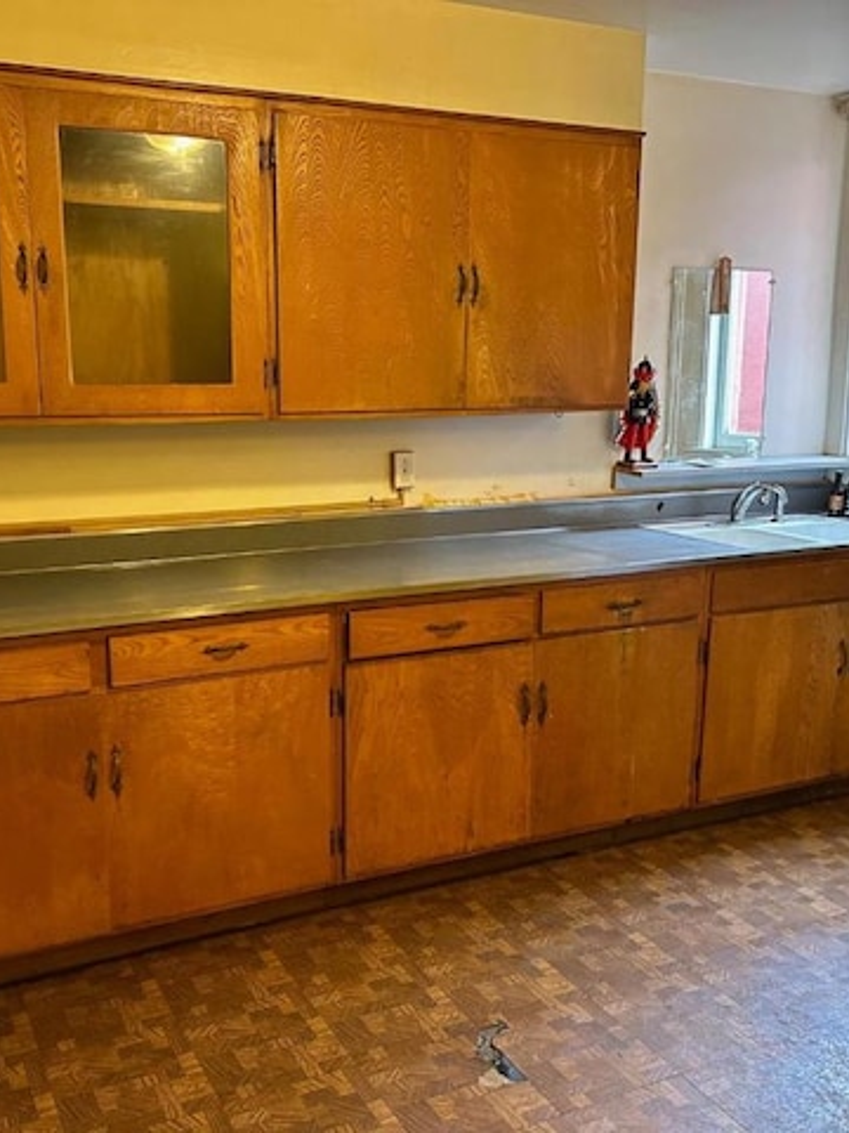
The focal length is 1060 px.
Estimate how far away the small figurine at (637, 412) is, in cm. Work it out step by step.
Edges: (647, 359), (631, 464)
Real size ≈ 34.8 cm
Size in the image = √((647 − 631)² + (464 − 359)²) = 106 px
Distance = focal length × real size / size in the image = 1060 × 34.8 / 106 = 348.0 cm
